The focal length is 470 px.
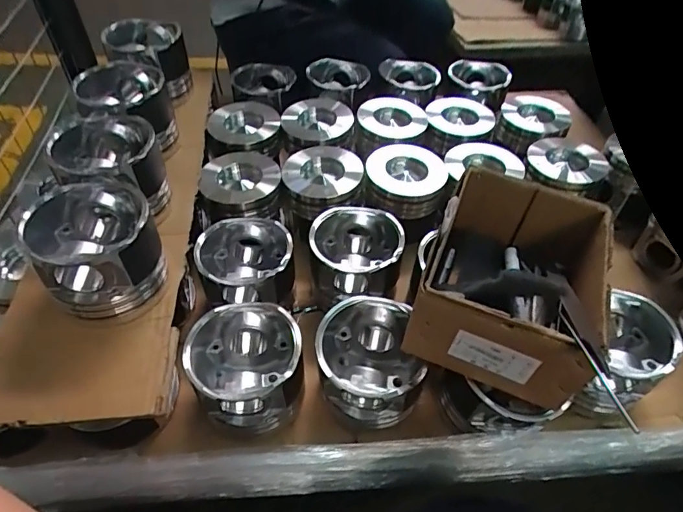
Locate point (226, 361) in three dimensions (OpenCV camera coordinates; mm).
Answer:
(-125, 115, 513)

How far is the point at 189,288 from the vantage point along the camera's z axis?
24.24 inches

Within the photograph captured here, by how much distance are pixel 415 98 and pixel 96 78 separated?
0.509 m

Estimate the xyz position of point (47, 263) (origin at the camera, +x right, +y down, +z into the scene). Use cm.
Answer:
(-25.3, 0.6, 40.7)

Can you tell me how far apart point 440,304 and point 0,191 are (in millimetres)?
1173

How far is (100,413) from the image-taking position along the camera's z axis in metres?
0.415

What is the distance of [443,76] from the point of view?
836 mm

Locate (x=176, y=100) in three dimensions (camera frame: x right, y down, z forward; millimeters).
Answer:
(-257, -242, 738)

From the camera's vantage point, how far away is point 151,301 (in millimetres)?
488

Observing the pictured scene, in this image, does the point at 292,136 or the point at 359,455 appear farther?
the point at 292,136

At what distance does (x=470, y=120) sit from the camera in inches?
29.88

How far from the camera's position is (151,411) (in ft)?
1.374

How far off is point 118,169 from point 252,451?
0.317 meters

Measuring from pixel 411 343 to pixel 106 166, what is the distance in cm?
36.9

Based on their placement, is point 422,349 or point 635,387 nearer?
point 422,349

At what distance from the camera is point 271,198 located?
629mm

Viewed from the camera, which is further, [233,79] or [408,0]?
[408,0]

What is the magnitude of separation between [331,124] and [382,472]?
508 millimetres

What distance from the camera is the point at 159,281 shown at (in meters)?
0.509

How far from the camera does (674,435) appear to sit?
18.66 inches

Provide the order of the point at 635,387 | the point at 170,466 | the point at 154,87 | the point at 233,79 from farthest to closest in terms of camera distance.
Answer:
the point at 233,79, the point at 154,87, the point at 635,387, the point at 170,466

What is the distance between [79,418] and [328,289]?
0.280 metres

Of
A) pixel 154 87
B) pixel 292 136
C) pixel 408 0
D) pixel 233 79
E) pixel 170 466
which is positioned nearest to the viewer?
pixel 170 466
